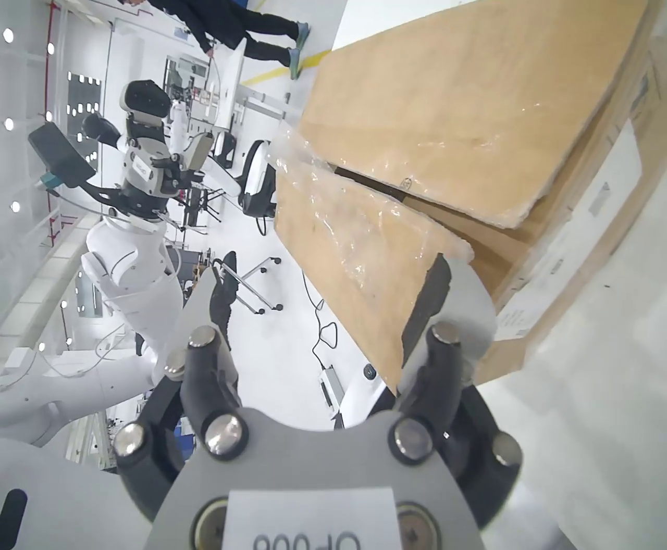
Q1. how much behind point (x=349, y=340) is point (x=89, y=34)
[feet] A rough figure will do.
A1. 11

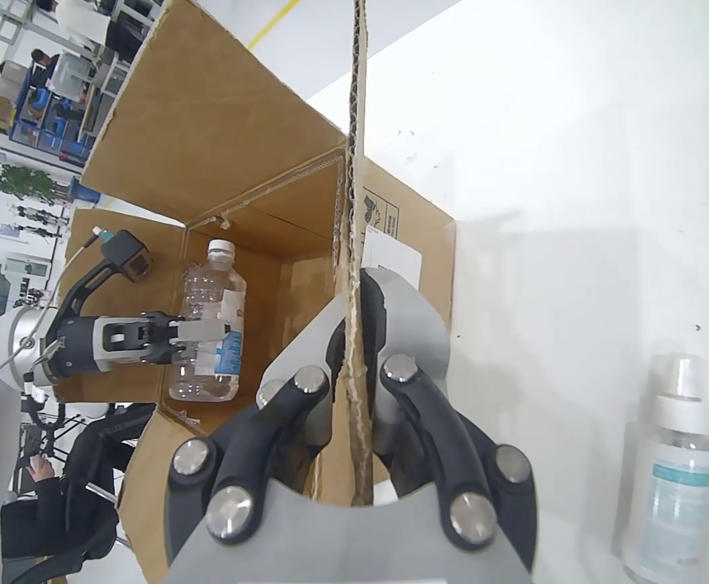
Q2. how much behind point (x=194, y=57) is point (x=122, y=443)
[feet] A rough figure will do.
A2. 5

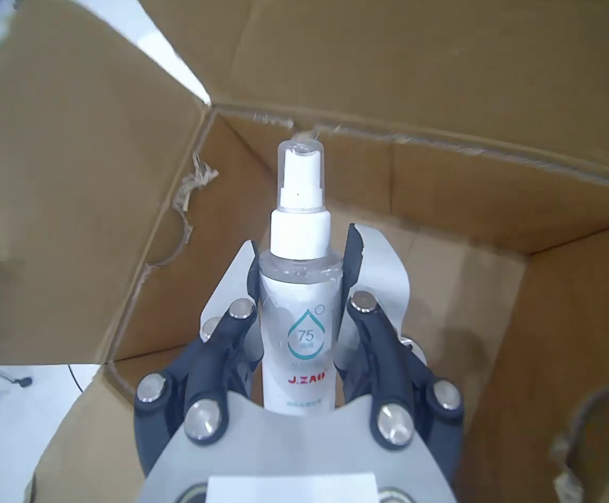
Q3. how much behind point (x=121, y=220) is point (x=30, y=376)
[feet] A rough figure will do.
A3. 4

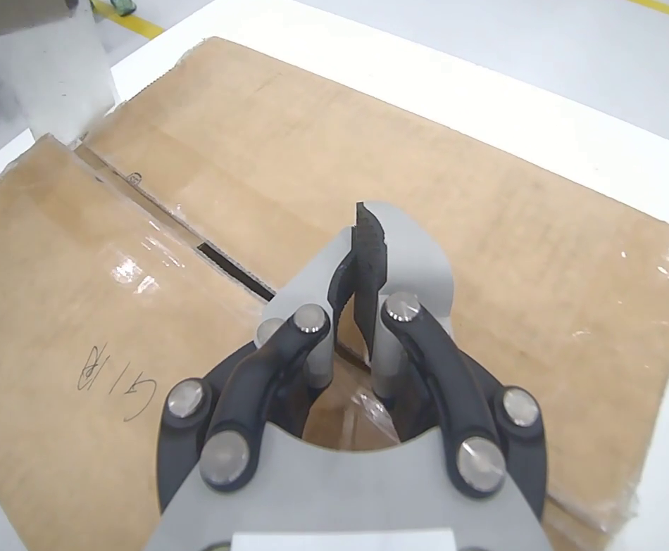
Q4. how much behind point (x=379, y=420) is point (x=135, y=85)
[feet] A rough figure will do.
A4. 1

